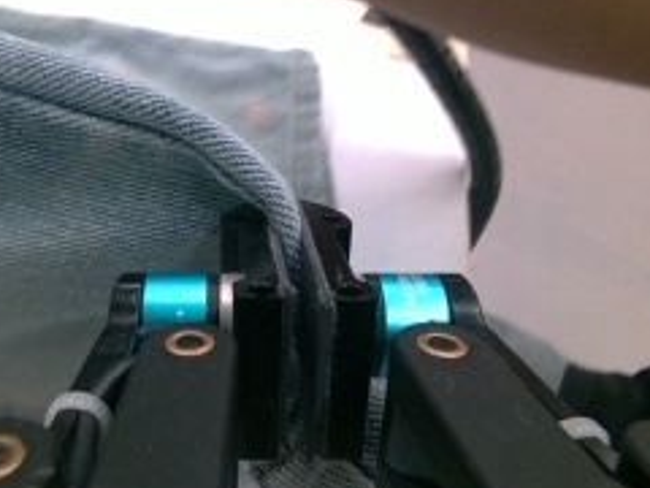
Operator: Say the depth of the spot at pixel (x=55, y=145). Measure in cm.
Robot: About 11.7cm from the camera.
Operator: For the spot at pixel (x=556, y=234) and the spot at pixel (x=448, y=169), how much farther from the camera is the first, in cm?
Robot: By about 113.0cm.
Operator: Of the two, the spot at pixel (x=12, y=112) and the spot at pixel (x=507, y=394), which is closest to the camera?
Robot: The closer one is the spot at pixel (x=507, y=394).
Operator: Can you tell how far the spot at pixel (x=377, y=223) is from the camera, in cm?
Robot: The depth is 31.8cm.
Operator: what is distance of the spot at pixel (x=90, y=286) to the camera
Measure in cm.
Robot: 14.5cm from the camera.
Operator: Calculate the distance from the spot at pixel (x=448, y=169) to the spot at pixel (x=556, y=234). Measure in cm.
Robot: Roughly 122.3cm.
Operator: Can you estimate how far the spot at pixel (x=12, y=112) is from the spot at pixel (x=90, y=286), in cm?
Robot: They're about 5.0cm apart.
